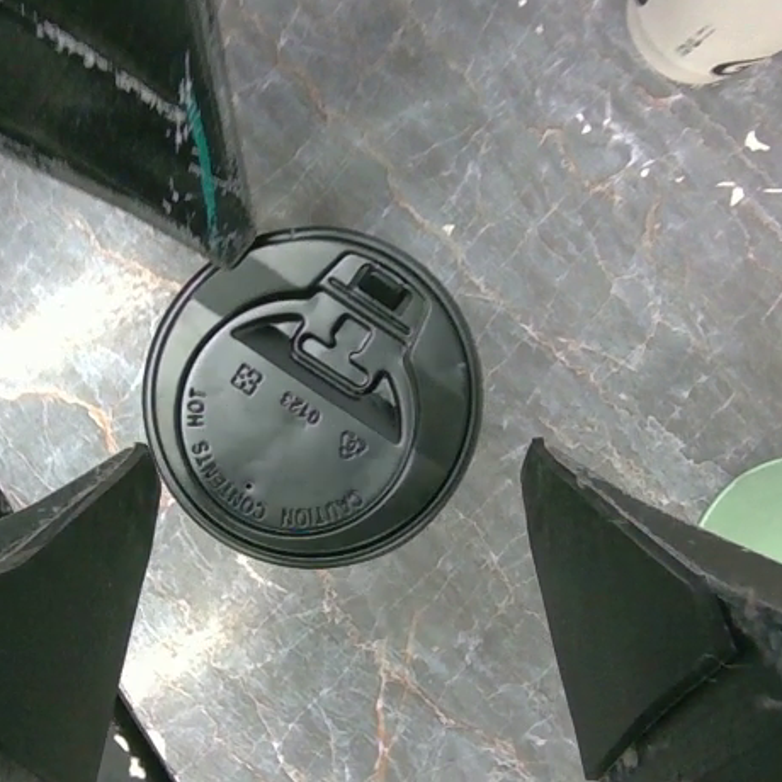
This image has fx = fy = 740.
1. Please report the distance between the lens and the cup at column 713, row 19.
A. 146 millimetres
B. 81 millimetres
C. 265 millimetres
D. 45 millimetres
C. 265 millimetres
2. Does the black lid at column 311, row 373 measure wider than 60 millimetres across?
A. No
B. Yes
B. Yes
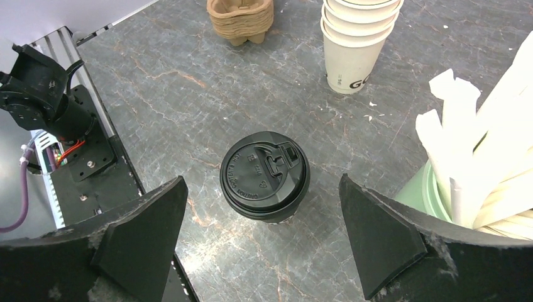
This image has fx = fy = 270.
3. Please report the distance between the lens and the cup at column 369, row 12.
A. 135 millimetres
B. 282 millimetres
B. 282 millimetres
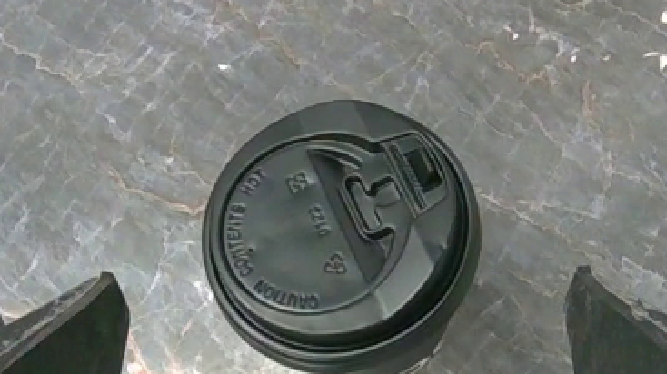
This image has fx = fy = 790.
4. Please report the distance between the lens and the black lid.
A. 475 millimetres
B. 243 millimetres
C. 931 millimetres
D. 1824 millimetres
B. 243 millimetres
